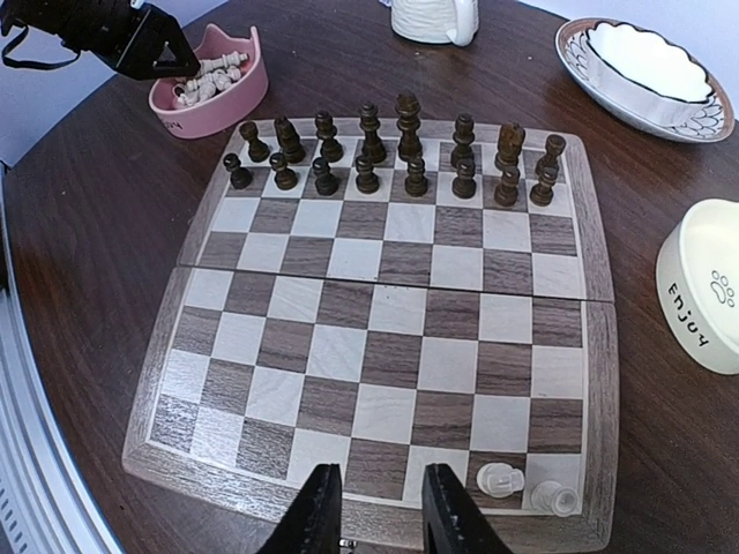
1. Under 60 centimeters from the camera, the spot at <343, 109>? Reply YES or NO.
YES
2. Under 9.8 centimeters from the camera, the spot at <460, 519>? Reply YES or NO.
YES
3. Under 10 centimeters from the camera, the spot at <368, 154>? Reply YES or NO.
NO
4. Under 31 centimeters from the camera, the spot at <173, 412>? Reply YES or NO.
YES
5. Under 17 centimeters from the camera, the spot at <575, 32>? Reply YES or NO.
NO
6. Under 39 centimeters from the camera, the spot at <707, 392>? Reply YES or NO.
YES
